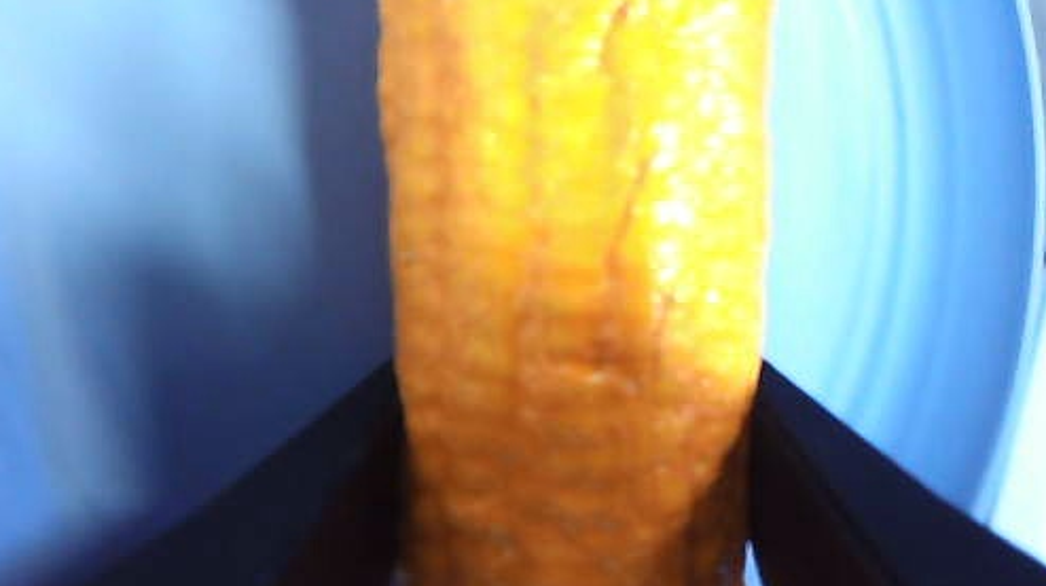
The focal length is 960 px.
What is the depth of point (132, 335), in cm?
12.4
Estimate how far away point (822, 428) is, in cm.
9.8
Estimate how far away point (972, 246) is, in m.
0.198
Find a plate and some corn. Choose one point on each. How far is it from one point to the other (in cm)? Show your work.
Plate: at (115, 68), depth ≈ 12.4 cm
Corn: at (570, 170), depth ≈ 9.5 cm
Gap in the image plane ≈ 6.0 cm
Depth gap = 12.4 - 9.5 = 2.9 cm
Distance = √(gap in the image plane² + depth gap²) = √(6.0² + 2.9²) = 6.7 cm
